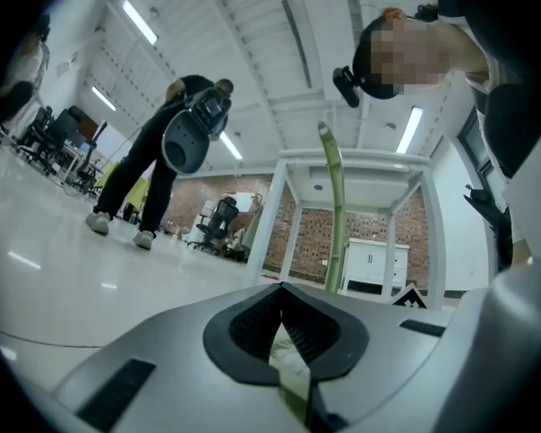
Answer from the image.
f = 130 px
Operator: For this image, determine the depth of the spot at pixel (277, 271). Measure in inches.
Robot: about 100.4 in
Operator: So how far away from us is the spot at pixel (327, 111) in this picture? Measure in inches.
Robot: about 69.2 in
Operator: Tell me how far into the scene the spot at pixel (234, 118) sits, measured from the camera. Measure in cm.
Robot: about 271.2 cm
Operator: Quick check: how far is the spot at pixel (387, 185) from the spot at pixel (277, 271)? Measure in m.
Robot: about 2.418 m
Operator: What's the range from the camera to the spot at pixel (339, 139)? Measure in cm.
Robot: about 246.8 cm
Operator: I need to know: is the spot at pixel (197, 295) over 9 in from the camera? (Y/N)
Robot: Y
